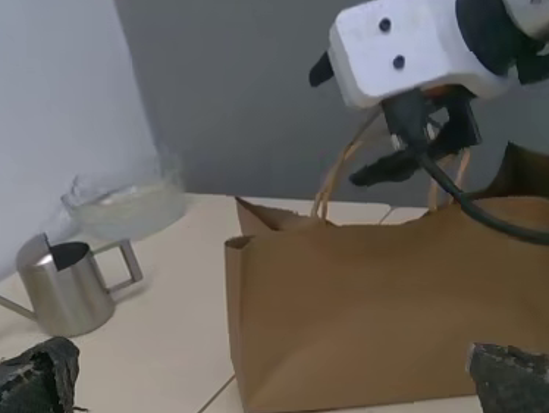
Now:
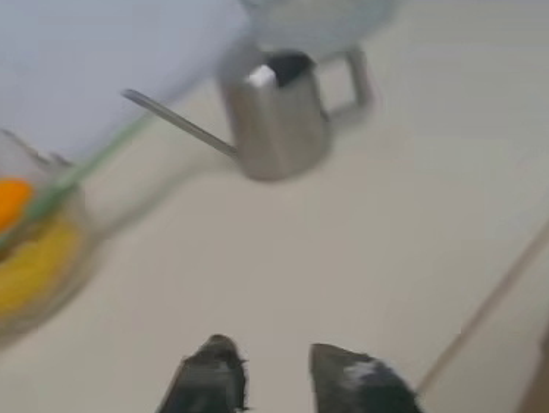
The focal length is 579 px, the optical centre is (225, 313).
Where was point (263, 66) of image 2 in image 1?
[49, 254]
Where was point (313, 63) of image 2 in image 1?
[91, 252]
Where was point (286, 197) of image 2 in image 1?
hidden
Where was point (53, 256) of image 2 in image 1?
out of view
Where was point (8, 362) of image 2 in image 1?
out of view
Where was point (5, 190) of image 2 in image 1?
out of view
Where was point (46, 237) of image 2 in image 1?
out of view
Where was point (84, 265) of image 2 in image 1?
out of view
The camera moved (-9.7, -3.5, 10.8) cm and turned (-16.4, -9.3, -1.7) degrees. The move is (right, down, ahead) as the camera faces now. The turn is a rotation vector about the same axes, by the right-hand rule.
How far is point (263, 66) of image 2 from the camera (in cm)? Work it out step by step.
Match in image 1: (49, 254)
Lens distortion: small
With the camera's turn undone = (49, 254) rotated by (16.4, 9.3, 1.7) degrees = (144, 78)
Shift in x = 144 − 263 = -119 px
Pixels from centre = 144 − 225 = -81 px
Depth = (focal length × move right − pixels from centre × move ahead) ÷ shift = (579 × (-9.7) − (-81) × 10.8) ÷ (-119) = (-5616.3 − (-874.8)) ÷ (-119) = -4741.5 ÷ (-119) = 39.8 cm
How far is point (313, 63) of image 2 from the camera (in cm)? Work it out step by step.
Match in image 1: (91, 252)
Lens distortion: small
With the camera's turn undone = (91, 252) rotated by (16.4, 9.3, 1.7) degrees = (186, 75)
Shift in x = 186 − 313 = -127 px
Pixels from centre = 186 − 225 = -39 px
Depth = (focal length × move right − pixels from centre × move ahead) ÷ shift = (579 × (-9.7) − (-39) × 10.8) ÷ (-127) = (-5616.3 − (-421.2)) ÷ (-127) = -5195.1 ÷ (-127) = 40.9 cm
